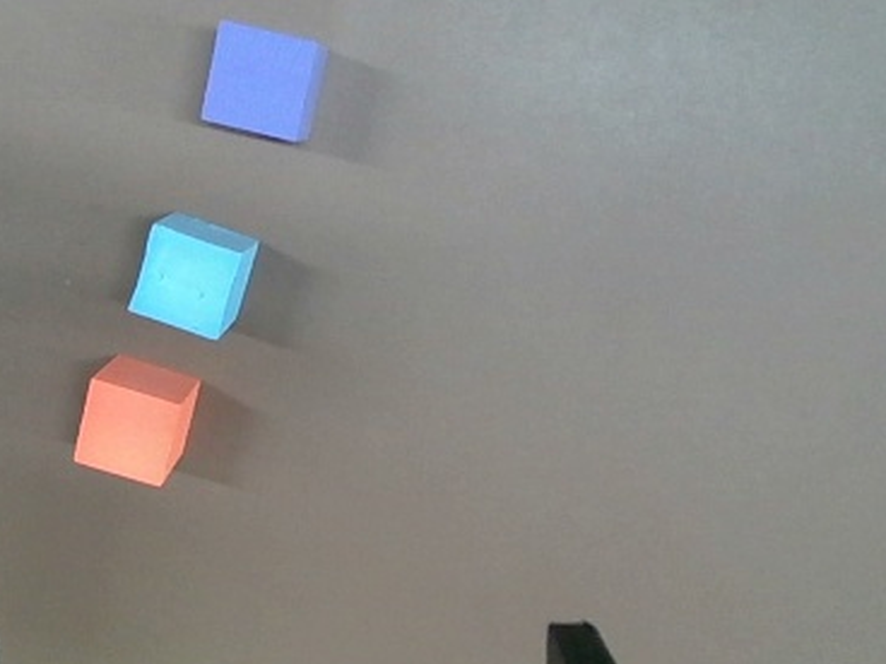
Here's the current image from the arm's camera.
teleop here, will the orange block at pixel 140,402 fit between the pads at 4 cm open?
no
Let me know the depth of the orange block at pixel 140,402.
60.9 cm
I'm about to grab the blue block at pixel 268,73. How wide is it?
6.5 cm
